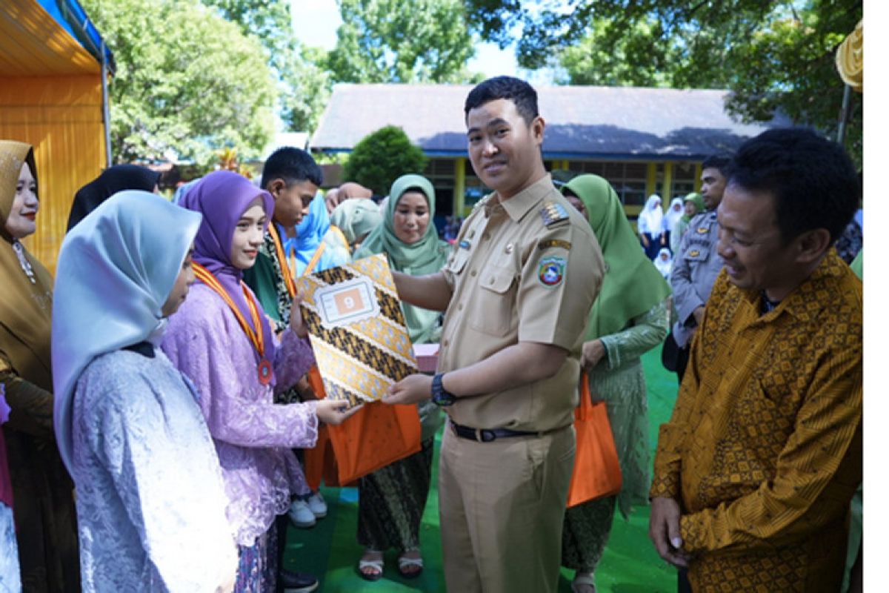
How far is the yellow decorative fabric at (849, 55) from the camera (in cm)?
270.3
